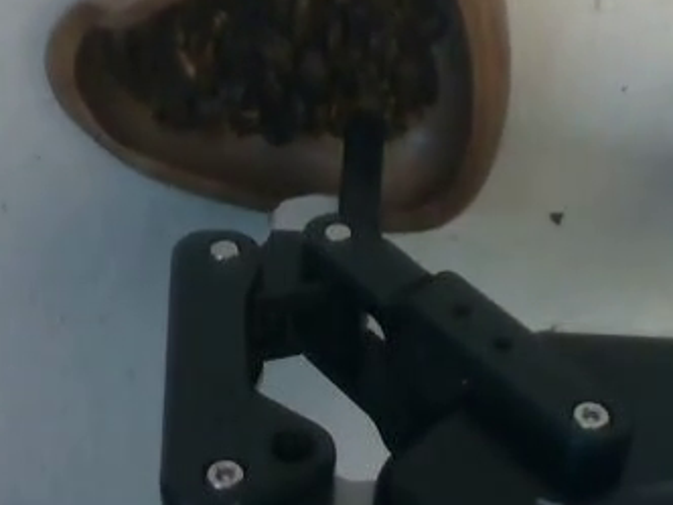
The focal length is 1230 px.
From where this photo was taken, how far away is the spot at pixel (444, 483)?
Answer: The depth is 13.3cm.
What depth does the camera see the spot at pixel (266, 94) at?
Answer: The camera is 27.7cm from the spot at pixel (266, 94).
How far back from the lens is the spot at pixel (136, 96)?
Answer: The spot at pixel (136, 96) sits about 27.8cm away.
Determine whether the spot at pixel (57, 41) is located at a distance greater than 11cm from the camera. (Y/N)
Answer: Y
